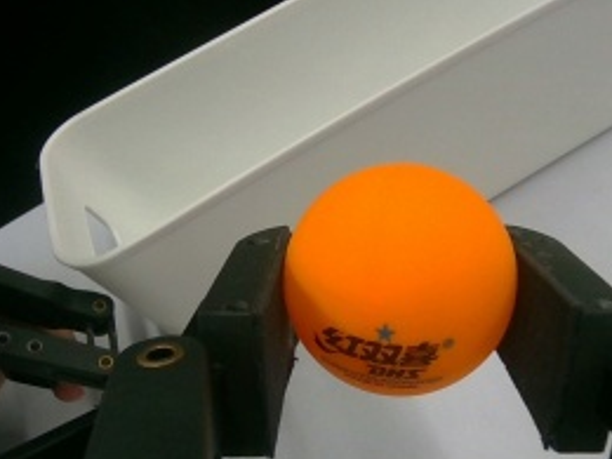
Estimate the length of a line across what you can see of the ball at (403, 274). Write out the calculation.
Real span ≈ 4.2 cm
Opposite edges: (318, 360), (481, 197)
Span in the image = sqrt((481 - 318)^2 + (360 - 197)^2) = 231 px
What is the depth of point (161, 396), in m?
0.065
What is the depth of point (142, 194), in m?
0.265
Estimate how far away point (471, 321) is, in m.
0.085
